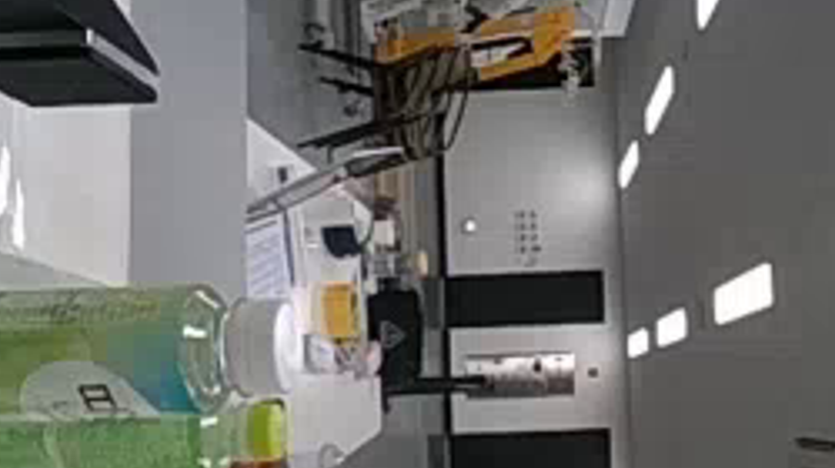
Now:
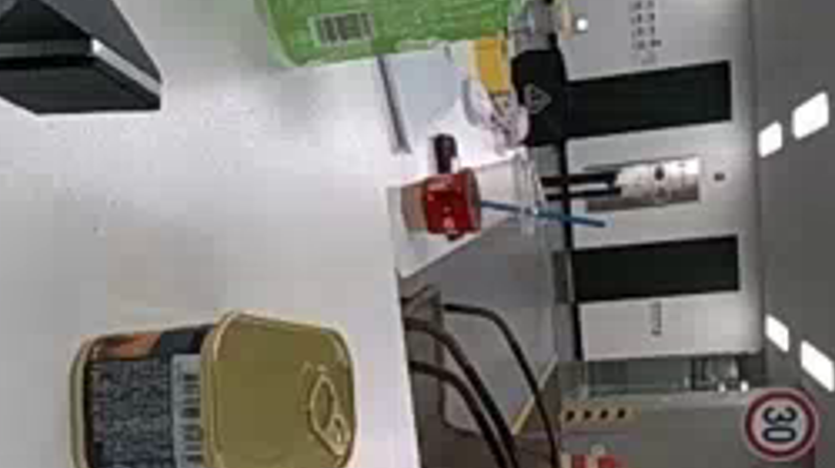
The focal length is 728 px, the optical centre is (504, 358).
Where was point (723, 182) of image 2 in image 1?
[596, 377]
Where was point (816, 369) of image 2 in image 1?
out of view
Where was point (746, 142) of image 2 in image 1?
[617, 342]
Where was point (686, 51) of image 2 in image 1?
[564, 258]
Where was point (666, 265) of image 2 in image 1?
[542, 454]
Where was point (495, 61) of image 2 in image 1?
[344, 311]
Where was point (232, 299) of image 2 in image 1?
out of view
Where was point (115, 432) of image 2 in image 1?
out of view
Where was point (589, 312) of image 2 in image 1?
out of view
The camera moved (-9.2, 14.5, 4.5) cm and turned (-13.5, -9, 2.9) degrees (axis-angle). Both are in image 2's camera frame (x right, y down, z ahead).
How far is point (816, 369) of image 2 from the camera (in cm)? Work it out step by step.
In image 1: out of view, so can't triangulate
Depth by eye ≈ 688.6 cm
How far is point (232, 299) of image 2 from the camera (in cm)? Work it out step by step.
In image 1: out of view, so can't triangulate
Depth by eye ≈ 31.2 cm
